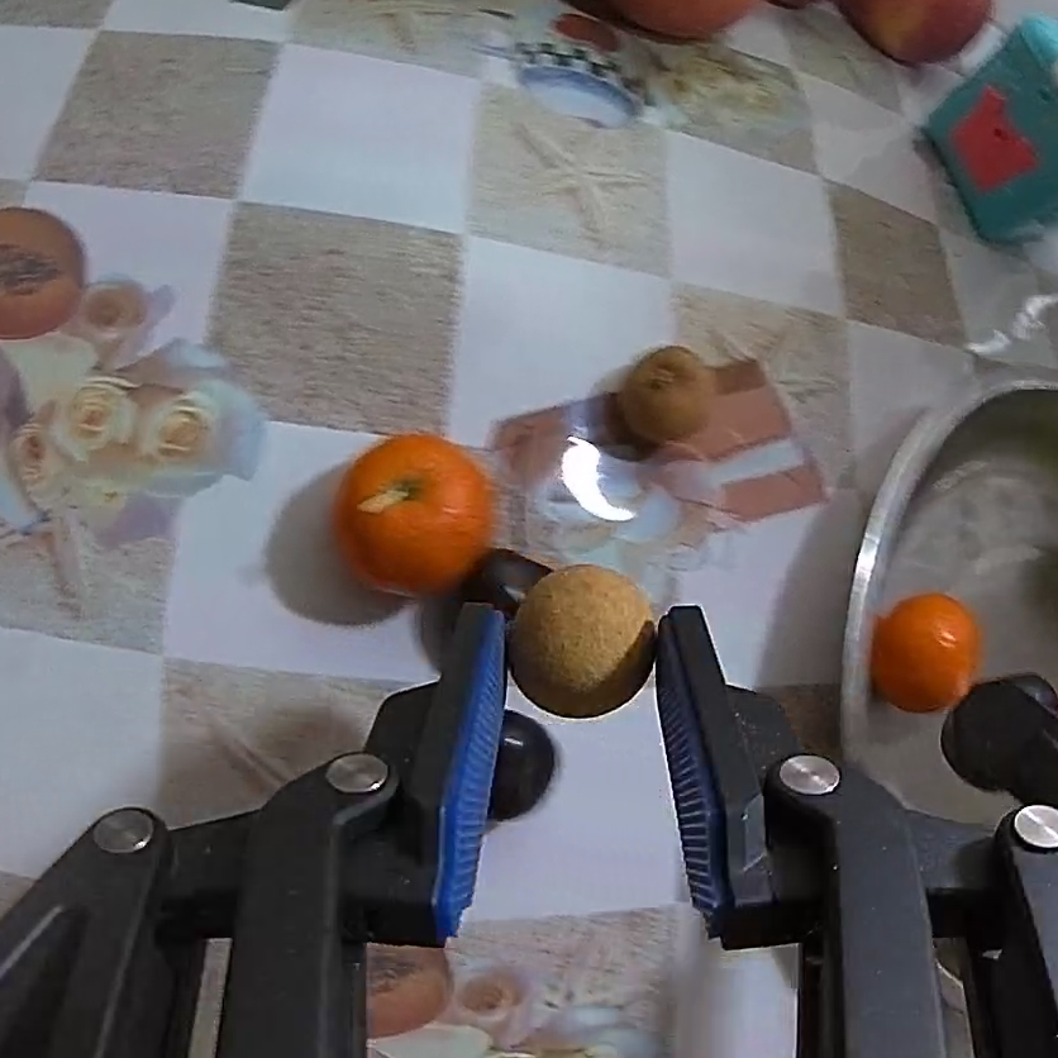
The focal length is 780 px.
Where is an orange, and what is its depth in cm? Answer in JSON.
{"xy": [411, 513], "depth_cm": 16.0}
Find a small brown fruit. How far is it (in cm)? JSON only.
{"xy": [666, 392], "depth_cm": 19.9}
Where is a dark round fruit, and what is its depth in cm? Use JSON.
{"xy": [519, 766], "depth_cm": 16.1}
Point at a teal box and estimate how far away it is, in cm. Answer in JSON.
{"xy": [1001, 139], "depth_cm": 27.8}
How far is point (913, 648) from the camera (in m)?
0.198
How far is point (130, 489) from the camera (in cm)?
16.7
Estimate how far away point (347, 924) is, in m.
0.056
